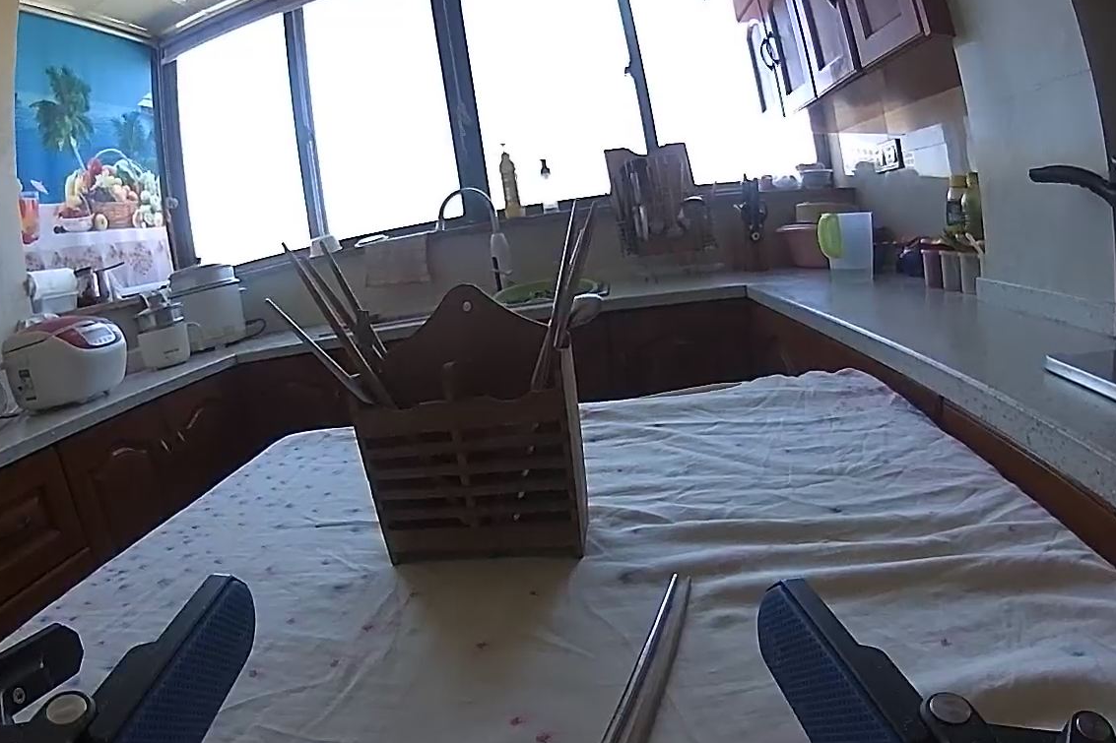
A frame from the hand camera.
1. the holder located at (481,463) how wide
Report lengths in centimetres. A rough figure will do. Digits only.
15
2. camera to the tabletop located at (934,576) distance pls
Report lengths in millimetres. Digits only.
276
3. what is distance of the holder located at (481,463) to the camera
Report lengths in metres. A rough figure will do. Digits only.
0.40
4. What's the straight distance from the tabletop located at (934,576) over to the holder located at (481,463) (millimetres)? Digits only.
296
